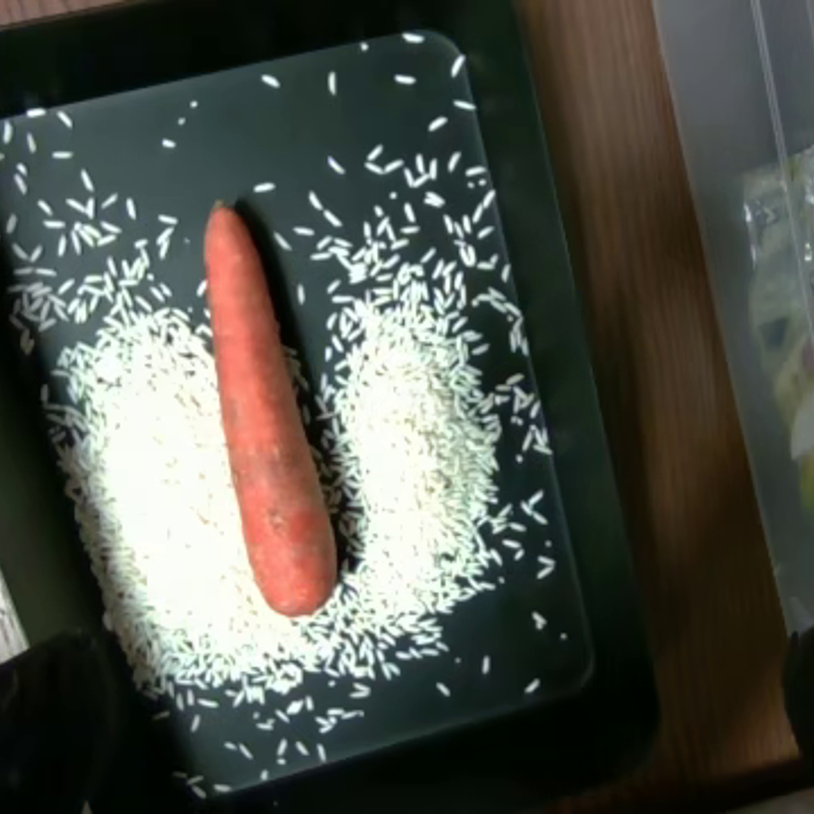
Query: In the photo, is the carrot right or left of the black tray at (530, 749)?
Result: Left
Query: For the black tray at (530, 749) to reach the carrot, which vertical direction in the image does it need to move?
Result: Up
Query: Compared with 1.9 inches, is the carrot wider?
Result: No
